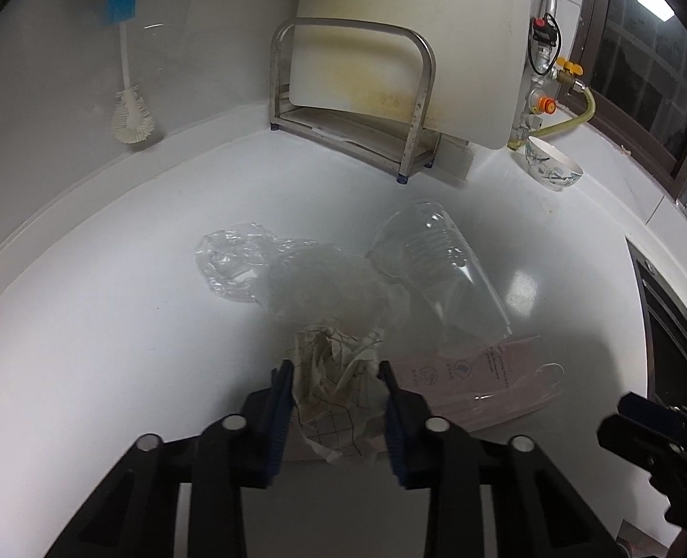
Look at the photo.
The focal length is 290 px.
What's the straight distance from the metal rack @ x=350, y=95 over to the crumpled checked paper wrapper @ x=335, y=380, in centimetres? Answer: Roughly 30.2 cm.
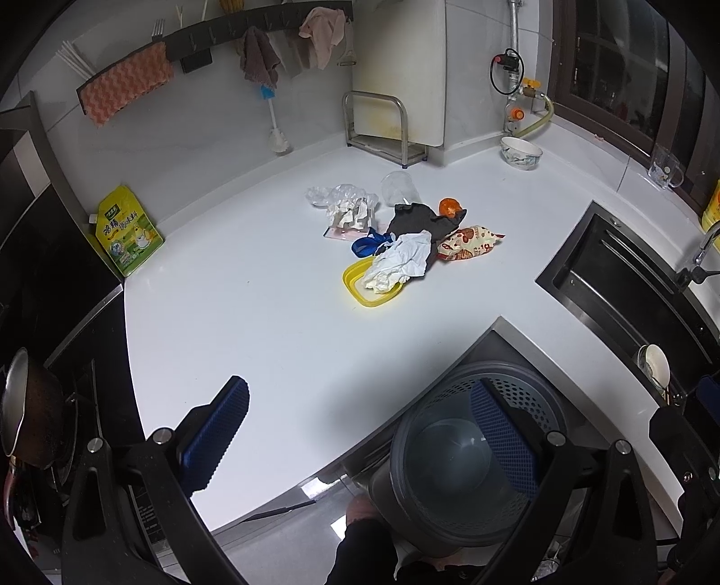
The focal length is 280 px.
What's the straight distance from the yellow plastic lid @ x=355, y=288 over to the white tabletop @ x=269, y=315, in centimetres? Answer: Roughly 12.1 cm.
